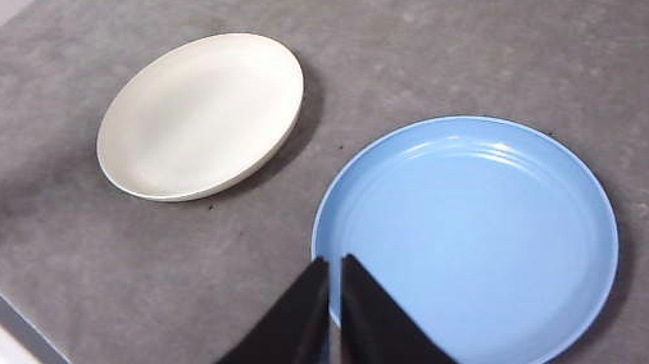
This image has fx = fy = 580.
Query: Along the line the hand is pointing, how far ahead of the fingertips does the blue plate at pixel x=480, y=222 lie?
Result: 25.5 centimeters
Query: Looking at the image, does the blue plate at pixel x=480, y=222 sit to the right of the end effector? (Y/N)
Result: Y
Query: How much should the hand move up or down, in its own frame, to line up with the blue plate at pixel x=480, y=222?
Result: down by 13.3 centimeters
